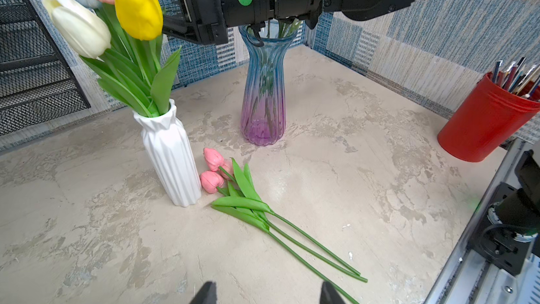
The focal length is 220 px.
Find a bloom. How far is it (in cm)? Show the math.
Pixel: (81, 26)
Opposite edges: (62, 35), (90, 11)
Size in the image = √((90 - 62)² + (35 - 11)²) = 37 px
Real size ≈ 2.8 cm
Depth = focal length × real size / size in the image = 220 × 2.8 / 37 = 16.6 cm
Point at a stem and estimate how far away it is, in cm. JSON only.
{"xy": [274, 214], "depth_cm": 38.1}
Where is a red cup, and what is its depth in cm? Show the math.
Pixel: (492, 113)
Opposite edges: (471, 92), (509, 136)
Size in the image = √((509 - 471)² + (136 - 92)²) = 58 px
Real size ≈ 11.6 cm
Depth = focal length × real size / size in the image = 220 × 11.6 / 58 = 44.0 cm
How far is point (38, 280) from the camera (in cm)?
31.7
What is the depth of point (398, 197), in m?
0.44
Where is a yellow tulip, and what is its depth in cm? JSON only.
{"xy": [137, 6], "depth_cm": 15.5}
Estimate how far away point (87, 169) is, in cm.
44.6
